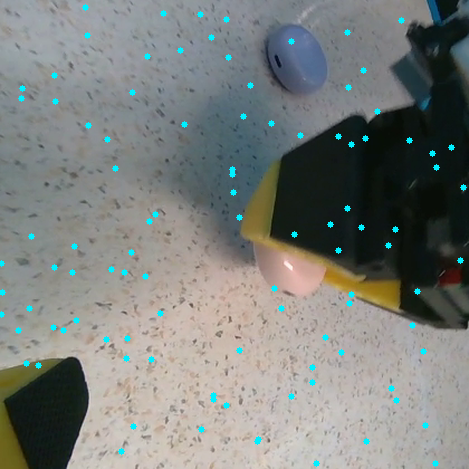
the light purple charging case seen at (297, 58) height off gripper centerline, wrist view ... 4.0 centimetres up
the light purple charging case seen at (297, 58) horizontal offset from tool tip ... 0.2 centimetres right
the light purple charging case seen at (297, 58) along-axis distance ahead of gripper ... 23.9 centimetres
